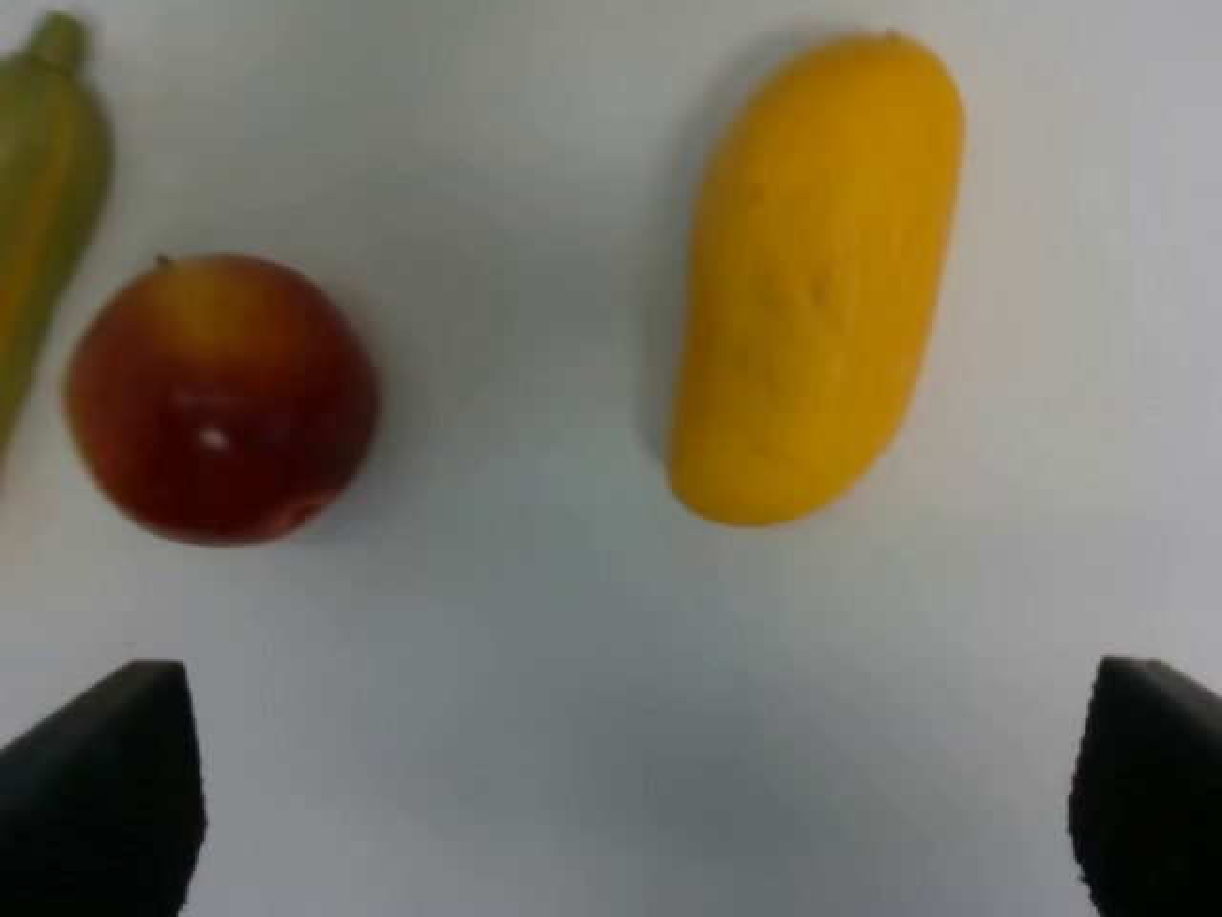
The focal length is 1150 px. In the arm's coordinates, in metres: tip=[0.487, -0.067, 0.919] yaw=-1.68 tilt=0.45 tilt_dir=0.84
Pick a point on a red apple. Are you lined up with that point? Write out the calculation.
Red apple: at (224, 398)
Going straight down, the gripper lands at: (900, 484)
Offset right in the picture ~ -0.141 m
Offset up in the picture ~ 0.027 m
Picture right, in the arm's axes = (cos(yaw), sin(yaw)) = (cos(-1.68), sin(-1.68)) = (-0.109, -0.994)
Picture up, in the arm's axes = (-sin(yaw), cos(yaw)) = (0.994, -0.109)
Move = offset right * picture right + offset up * picture up = -0.141 * (-0.109, -0.994) + 0.027 * (0.994, -0.109) = (0.042, 0.137) m
Target = tip + move = (0.487, -0.067) + (0.042, 0.137) = (0.529, 0.070) m
Distance to move = sqrt(0.042**2 + 0.137**2) = 0.143 m
Lined up (within 0.02 m)? 0.143 >= 0.02, so no
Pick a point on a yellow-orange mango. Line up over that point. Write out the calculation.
Yellow-orange mango: at (816, 277)
Going straight down, the gripper lands at: (900, 484)
Offset right in the picture ~ -0.014 m
Offset up in the picture ~ 0.052 m
Picture right, in the arm's axes = (cos(yaw), sin(yaw)) = (cos(-1.68), sin(-1.68)) = (-0.109, -0.994)
Picture up, in the arm's axes = (-sin(yaw), cos(yaw)) = (0.994, -0.109)
Move = offset right * picture right + offset up * picture up = -0.014 * (-0.109, -0.994) + 0.052 * (0.994, -0.109) = (0.053, 0.008) m
Target = tip + move = (0.487, -0.067) + (0.053, 0.008) = (0.540, -0.059) m
Distance to move = sqrt(0.053**2 + 0.008**2) = 0.054 m
Lined up before the move (within 0.02 m)? 0.054 >= 0.02, so no
